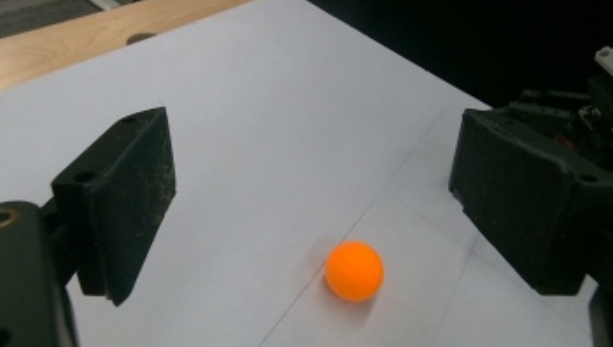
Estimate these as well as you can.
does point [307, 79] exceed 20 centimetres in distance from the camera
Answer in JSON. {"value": true}
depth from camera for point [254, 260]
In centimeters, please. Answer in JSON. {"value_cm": 27.5}
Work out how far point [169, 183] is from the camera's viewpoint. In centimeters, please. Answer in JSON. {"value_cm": 10.2}
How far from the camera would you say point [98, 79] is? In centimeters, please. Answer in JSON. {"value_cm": 34.9}
